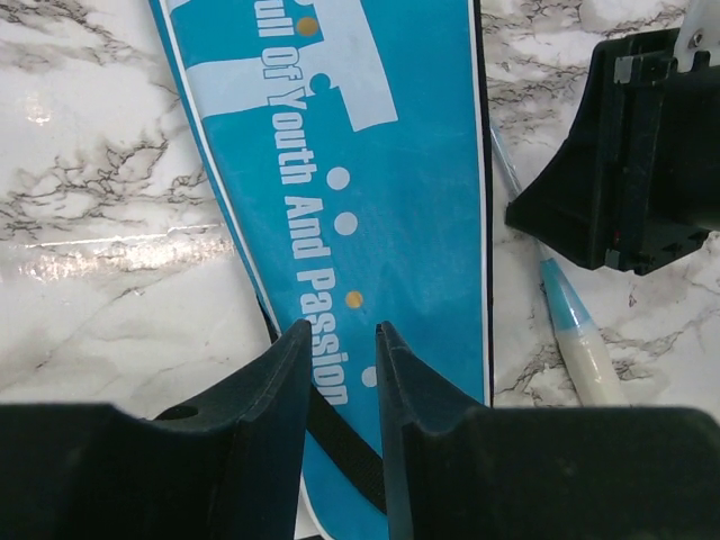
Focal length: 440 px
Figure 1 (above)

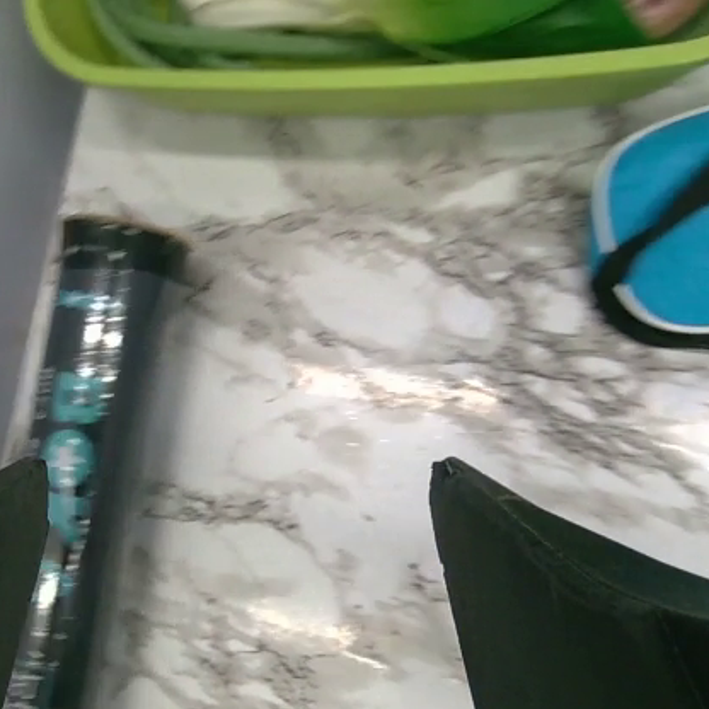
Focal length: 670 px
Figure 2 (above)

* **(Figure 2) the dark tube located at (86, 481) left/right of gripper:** left
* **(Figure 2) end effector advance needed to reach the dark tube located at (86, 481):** 4 inches
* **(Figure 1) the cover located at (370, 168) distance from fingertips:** 4 inches
